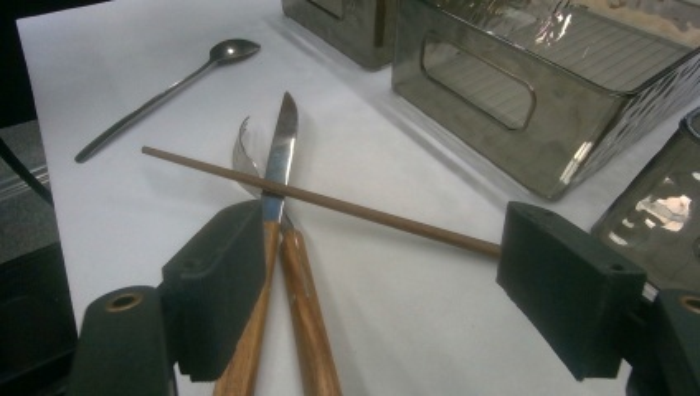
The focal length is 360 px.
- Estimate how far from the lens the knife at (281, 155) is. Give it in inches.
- about 8.6 inches
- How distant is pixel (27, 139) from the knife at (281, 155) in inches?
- about 55.8 inches
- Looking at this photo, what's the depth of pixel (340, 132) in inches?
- about 10.0 inches
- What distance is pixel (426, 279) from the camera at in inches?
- about 7.2 inches
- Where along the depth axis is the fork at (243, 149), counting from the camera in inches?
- about 9.4 inches
